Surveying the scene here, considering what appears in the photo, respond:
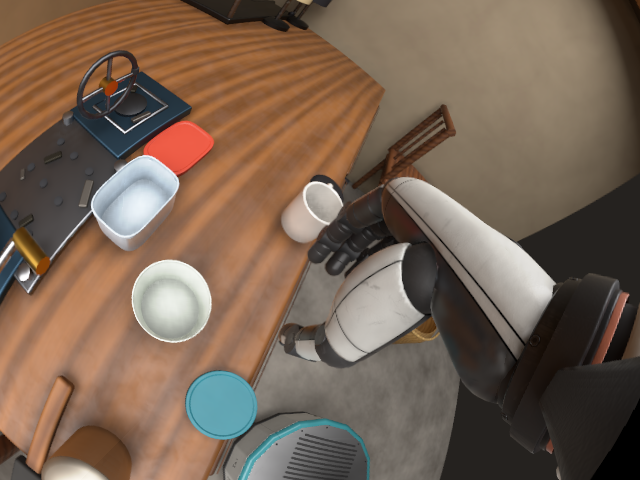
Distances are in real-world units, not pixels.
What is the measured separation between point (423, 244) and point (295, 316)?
1219mm

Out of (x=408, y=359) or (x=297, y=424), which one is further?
(x=408, y=359)

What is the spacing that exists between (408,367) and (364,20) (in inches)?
89.14

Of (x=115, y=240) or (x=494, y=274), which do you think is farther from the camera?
(x=115, y=240)

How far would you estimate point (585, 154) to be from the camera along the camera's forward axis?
1.00m

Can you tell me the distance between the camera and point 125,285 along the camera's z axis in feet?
0.89

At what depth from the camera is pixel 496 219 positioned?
1.72 metres

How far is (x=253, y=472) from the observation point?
59.1 cm

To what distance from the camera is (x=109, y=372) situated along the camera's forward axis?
0.697 ft

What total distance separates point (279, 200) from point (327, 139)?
29.8 cm

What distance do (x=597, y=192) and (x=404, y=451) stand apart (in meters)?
2.44

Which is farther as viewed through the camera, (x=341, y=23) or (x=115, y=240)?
(x=341, y=23)

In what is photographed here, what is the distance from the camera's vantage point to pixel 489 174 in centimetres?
149.4

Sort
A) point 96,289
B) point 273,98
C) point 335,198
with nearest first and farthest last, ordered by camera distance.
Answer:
1. point 96,289
2. point 335,198
3. point 273,98

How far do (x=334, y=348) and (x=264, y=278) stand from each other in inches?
11.79

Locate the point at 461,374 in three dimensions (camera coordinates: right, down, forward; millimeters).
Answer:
(52, 49, 74)

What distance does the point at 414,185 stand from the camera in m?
0.14

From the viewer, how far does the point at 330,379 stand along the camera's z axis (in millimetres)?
1202

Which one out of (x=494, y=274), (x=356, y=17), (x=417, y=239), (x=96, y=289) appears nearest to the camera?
(x=494, y=274)

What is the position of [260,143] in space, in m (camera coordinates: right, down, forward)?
(-0.132, -0.214, 0.523)

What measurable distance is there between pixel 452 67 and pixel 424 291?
162.1 cm

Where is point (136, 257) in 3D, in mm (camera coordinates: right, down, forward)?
(-263, 25, 295)

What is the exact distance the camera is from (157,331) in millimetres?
275
